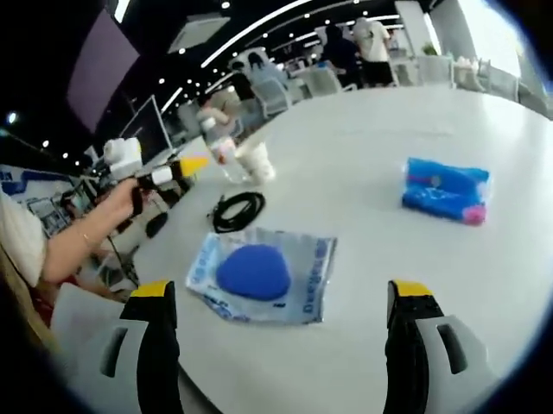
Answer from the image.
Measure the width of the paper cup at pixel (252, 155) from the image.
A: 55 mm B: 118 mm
A
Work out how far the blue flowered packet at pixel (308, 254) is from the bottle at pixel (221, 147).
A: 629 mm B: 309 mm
B
